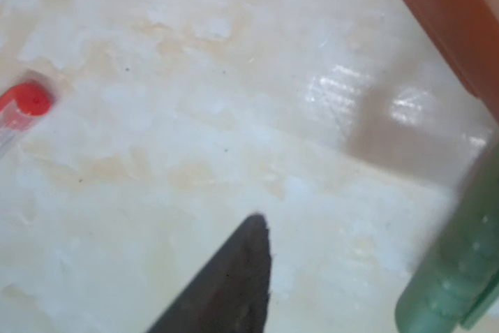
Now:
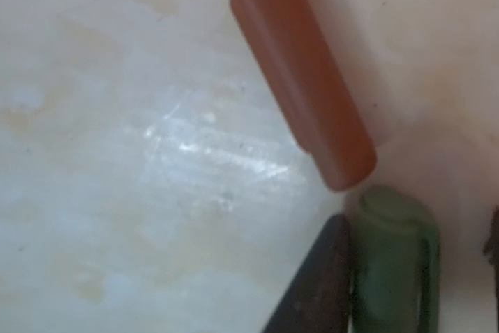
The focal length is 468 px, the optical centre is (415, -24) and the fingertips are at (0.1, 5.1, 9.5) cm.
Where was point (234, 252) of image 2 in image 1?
[384, 167]
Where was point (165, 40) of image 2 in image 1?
out of view
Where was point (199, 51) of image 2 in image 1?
out of view
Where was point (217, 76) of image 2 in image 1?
[359, 8]
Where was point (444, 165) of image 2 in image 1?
out of view
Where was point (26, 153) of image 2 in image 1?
[223, 74]
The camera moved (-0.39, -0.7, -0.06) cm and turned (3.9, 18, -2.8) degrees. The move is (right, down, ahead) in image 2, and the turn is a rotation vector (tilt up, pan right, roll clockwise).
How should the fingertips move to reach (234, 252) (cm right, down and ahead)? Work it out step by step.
Same point in image 1: (384, 167)
Lens distortion: small, but non-square pixels can throw off triangulation
Depth ≈ 10.0 cm
Right of the camera ≈ -3.9 cm
Down from the camera ≈ 5.5 cm
Offset = (right, down, depth) - fingertips = (-3.9, 5.5, 10.0) - (0.1, 5.1, 9.5) = (-4.0, 0.4, 0.5) cm
Between the fingers? maybe
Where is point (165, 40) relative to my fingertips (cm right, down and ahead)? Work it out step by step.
Same point in image 1: out of view, so can't triangulate
Depth ≈ 9.4 cm
Right of the camera = (x - centre x) · depth / focal length = (165 - 415) · 9.4 / 468 = -5.0 cm
Down from the camera = (y - centre y) · depth / focal length = (40 - (-24)) · 9.4 / 468 = 1.3 cm
Offset = (right, down, depth) - fingertips = (-5.0, 1.3, 9.4) - (0.1, 5.1, 9.5) = (-5.1, -3.8, -0.1) cm
Between the fingers? no
